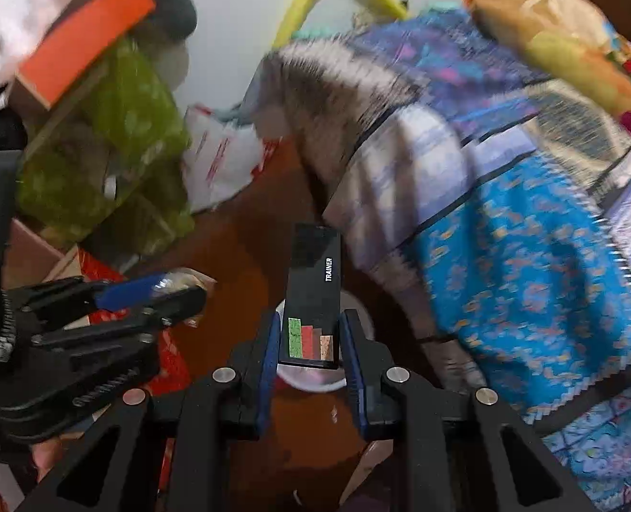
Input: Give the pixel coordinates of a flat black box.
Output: (314, 285)
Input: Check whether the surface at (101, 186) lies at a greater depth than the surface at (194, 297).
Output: Yes.
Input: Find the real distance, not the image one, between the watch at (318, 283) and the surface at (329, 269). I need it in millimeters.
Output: Can't see any watch.
